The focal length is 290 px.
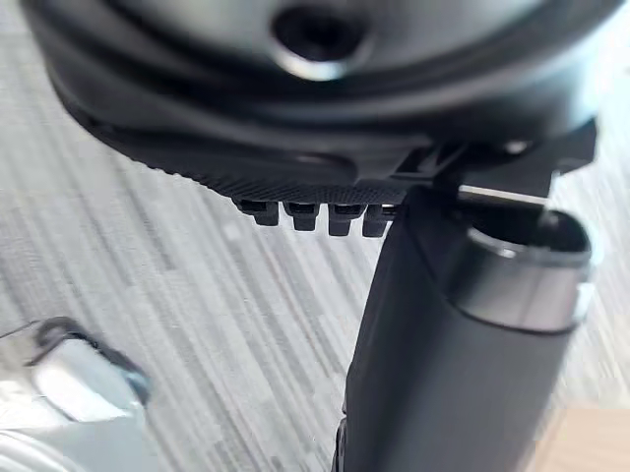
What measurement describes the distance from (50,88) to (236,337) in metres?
0.54

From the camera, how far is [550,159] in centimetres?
4.9

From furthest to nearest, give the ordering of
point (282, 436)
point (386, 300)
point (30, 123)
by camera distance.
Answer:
point (282, 436), point (30, 123), point (386, 300)

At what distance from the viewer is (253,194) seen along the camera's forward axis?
8.4 centimetres

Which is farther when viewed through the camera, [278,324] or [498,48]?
[278,324]

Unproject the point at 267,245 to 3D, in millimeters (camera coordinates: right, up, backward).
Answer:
(-130, 12, -634)

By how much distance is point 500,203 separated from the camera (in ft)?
0.16

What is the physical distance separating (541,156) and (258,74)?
0.05 m

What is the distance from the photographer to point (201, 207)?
0.58 meters

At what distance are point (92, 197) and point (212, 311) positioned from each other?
0.918 ft

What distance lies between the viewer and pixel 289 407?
60.9 centimetres

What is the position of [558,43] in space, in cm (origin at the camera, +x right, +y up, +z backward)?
(3.1, 2.8, -3.9)

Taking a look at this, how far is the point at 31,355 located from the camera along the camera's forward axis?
1.344 feet

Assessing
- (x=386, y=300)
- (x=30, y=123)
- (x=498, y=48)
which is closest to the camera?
(x=498, y=48)

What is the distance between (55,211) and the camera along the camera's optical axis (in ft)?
1.54

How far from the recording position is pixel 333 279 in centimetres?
70.4

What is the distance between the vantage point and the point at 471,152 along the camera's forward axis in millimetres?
51

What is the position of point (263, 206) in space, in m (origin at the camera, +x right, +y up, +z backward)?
(-0.026, 0.018, -0.120)

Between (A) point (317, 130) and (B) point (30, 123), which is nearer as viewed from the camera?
(A) point (317, 130)

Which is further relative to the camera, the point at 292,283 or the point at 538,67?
the point at 292,283

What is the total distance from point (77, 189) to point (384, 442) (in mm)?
620

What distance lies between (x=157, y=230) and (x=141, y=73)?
0.56 metres

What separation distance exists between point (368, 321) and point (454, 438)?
0.03 metres
